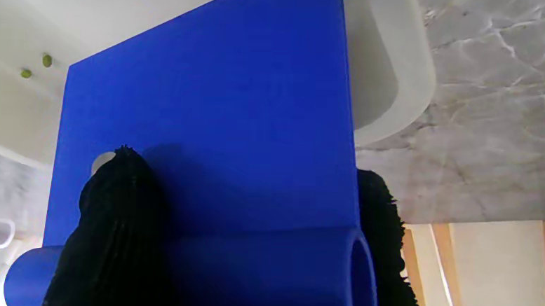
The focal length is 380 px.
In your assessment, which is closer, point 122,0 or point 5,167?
point 122,0

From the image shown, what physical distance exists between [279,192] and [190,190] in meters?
0.026

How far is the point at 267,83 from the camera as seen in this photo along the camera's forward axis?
0.102 m

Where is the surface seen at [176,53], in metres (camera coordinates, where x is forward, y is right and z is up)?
(0.125, -0.031, 0.032)

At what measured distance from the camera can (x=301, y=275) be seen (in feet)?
0.236

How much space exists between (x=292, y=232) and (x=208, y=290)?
22 millimetres

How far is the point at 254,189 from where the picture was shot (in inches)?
3.64

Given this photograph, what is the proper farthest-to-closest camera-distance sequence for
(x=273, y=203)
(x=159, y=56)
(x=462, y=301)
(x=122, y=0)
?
(x=462, y=301) > (x=122, y=0) > (x=159, y=56) > (x=273, y=203)

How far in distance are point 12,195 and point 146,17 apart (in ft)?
1.496

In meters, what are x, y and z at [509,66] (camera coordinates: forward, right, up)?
(0.178, 0.096, 0.034)

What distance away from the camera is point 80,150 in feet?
0.429

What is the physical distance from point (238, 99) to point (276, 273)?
0.163 ft

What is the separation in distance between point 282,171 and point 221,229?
0.81 inches

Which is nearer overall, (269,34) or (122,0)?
(269,34)

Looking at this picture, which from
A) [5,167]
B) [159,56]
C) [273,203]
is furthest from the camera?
[5,167]

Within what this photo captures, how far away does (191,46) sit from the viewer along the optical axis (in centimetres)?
12.2

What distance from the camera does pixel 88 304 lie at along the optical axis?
56 millimetres

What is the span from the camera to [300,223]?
8.5 centimetres

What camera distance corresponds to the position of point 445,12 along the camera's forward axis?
153mm

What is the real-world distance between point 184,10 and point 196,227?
9.7 centimetres

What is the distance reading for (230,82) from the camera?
10.8 cm

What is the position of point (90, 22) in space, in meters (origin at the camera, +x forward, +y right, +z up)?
(0.163, -0.079, 0.056)

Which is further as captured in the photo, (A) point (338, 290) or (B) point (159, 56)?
(B) point (159, 56)
